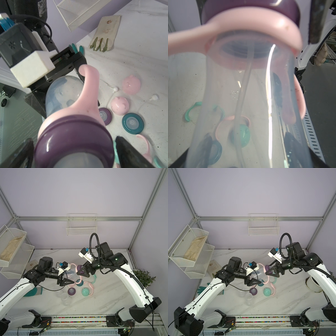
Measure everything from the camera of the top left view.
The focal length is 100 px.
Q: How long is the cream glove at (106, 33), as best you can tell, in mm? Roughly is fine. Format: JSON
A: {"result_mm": 236}
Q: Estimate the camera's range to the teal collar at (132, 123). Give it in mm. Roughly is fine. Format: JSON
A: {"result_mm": 345}
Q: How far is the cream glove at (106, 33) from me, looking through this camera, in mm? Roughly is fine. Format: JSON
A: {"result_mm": 585}
